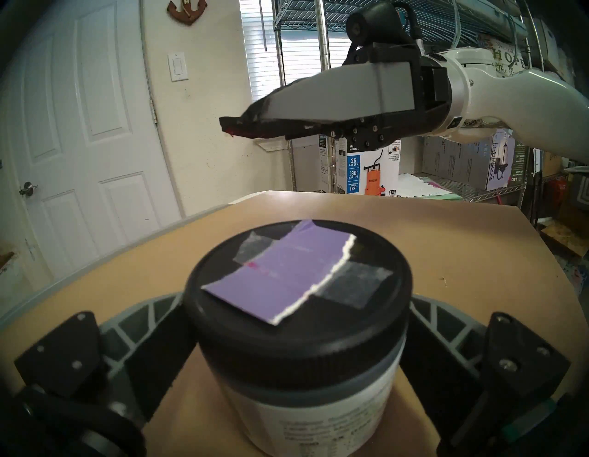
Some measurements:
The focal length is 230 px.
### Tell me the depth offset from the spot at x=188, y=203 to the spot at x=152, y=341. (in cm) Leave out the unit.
-96.6

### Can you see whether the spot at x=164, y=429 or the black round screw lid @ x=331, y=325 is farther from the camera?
spot at x=164, y=429

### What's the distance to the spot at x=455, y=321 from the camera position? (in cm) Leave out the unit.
6.8

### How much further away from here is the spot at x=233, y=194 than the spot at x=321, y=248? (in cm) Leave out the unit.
97.8

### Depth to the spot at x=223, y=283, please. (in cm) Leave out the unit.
6.9

